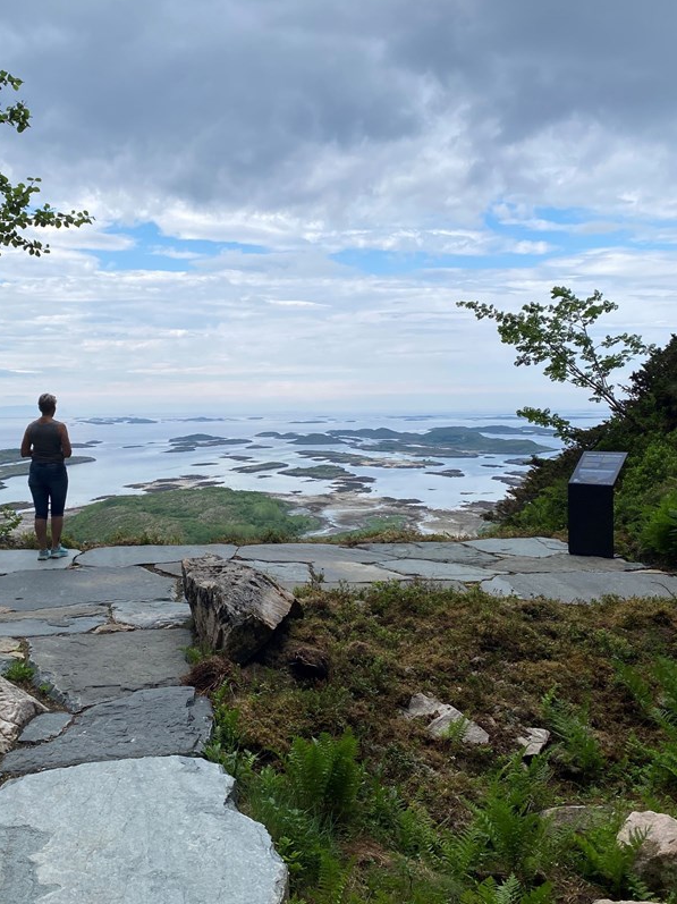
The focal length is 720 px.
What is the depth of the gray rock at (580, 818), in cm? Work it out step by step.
Edges: (540, 814), (612, 814)
True size ~ 33.5 cm
Size in the image = 612 - 540 = 72 px
Distance from the camera = focal length * true size / size in the image = 720 * 33.5 / 72 = 335.0 cm
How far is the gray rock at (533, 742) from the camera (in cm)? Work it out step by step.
Edges: (516, 739), (549, 739)
True size ~ 19.7 cm
Size in the image = 549 - 516 = 33 px
Distance from the camera = focal length * true size / size in the image = 720 * 19.7 / 33 = 429.8 cm
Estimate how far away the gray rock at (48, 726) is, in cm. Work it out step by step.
Edges: (18, 742), (70, 714)
True size ~ 31.1 cm
Size in the image = sqrt((70 - 18)**2 + (742 - 714)**2) = 59 px
Distance from the camera = focal length * true size / size in the image = 720 * 31.1 / 59 = 379.5 cm
